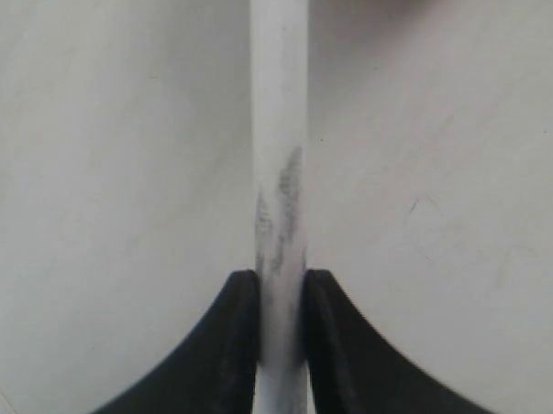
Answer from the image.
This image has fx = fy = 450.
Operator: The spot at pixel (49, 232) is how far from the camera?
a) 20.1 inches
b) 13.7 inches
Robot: b
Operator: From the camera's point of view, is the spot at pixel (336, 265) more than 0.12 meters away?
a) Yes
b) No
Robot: a
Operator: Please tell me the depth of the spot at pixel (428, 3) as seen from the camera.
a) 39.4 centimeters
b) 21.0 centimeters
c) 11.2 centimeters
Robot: b
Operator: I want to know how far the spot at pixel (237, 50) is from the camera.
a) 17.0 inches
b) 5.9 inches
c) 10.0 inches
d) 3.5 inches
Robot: c
